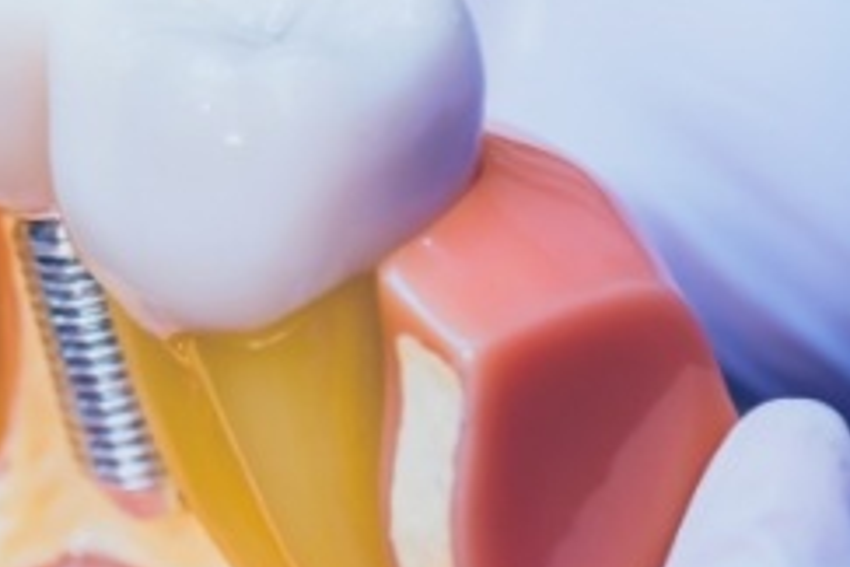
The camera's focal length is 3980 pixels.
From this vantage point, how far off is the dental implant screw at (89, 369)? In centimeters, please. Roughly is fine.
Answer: 36 centimeters from the camera.
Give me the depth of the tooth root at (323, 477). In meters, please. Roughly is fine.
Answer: Roughly 0.33 meters from the viewpoint.
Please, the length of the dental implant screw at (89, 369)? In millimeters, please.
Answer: My estimate is 29 millimeters.
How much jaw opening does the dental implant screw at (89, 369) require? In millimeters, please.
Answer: Probably around 6 millimeters.
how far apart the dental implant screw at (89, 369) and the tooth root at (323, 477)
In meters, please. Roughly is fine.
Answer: Just about 0.04 meters.
